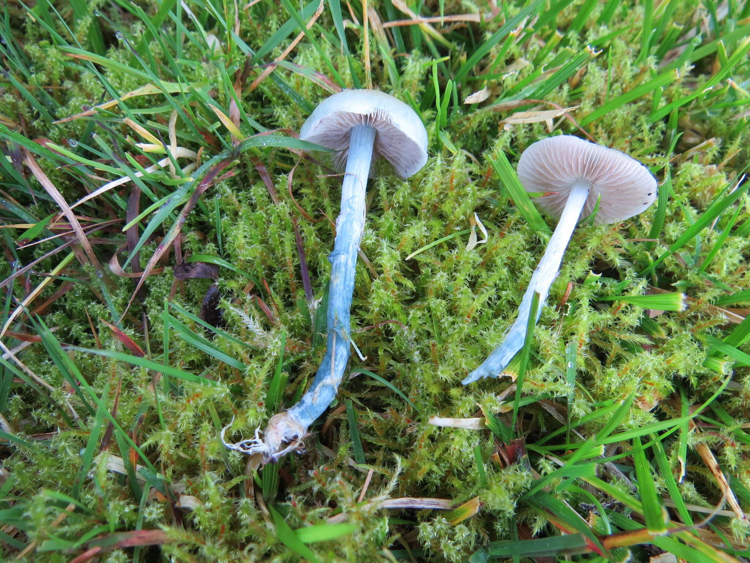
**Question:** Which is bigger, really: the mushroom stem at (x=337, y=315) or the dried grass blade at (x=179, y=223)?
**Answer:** mushroom stem

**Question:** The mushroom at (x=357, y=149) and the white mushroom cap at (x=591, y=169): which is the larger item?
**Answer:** mushroom

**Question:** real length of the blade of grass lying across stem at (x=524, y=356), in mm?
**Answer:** 26

